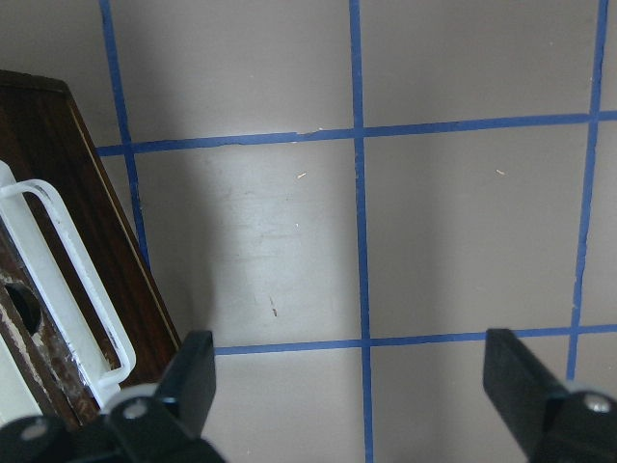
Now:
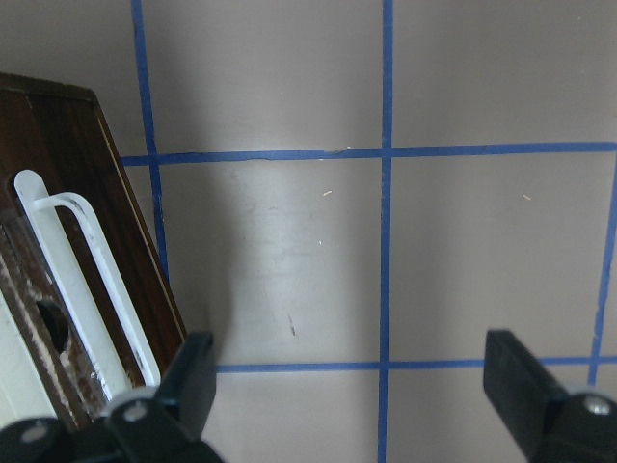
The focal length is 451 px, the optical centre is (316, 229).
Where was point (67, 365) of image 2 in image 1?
[39, 345]
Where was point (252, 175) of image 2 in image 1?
[226, 160]
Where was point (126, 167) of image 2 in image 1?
[102, 157]
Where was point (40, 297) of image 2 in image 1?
[10, 281]
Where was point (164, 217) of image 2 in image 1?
[142, 205]
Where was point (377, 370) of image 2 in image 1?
[359, 348]
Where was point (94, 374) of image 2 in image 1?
[69, 354]
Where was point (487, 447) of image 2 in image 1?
[472, 421]
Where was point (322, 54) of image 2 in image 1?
[289, 36]
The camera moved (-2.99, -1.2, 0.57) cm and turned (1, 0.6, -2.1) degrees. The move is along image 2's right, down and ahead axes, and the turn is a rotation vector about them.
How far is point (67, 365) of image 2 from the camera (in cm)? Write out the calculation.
Match in image 1: (39, 345)
Lens distortion: small
With the camera's turn undone = (39, 345) rotated by (-1, -0.6, 2.1) degrees = (27, 344)
Parallax in x = 27 - 67 = -40 px
Pixels from centre = 27 - 316 = -289 px
Depth = (focal length * move right - pixels from centre * move ahead) / parallax = (451 * (-2.99) - (-289) * 0.57) / (-40) = (-1348.49 - (-164.73)) / (-40) = -1183.76 / (-40) = 29.6 cm
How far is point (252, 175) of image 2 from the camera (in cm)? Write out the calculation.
Match in image 1: (226, 160)
Lens distortion: small
With the camera's turn undone = (226, 160) rotated by (-1, -0.6, 2.1) degrees = (224, 165)
Parallax in x = 224 - 252 = -28 px
Pixels from centre = 224 - 316 = -92 px
Depth = (focal length * move right - pixels from centre * move ahead) / parallax = (451 * (-2.99) - (-92) * 0.57) / (-28) = (-1348.49 - (-52.44)) / (-28) = -1296.05 / (-28) = 46.3 cm
